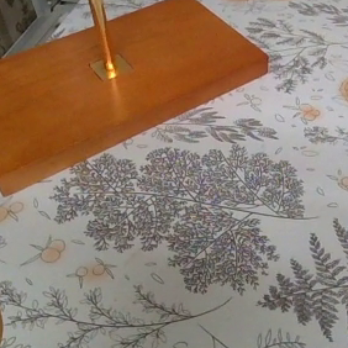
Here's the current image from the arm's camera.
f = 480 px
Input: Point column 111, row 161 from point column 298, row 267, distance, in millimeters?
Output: About 141 millimeters.
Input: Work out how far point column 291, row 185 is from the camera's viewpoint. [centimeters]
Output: About 30.0 centimeters.
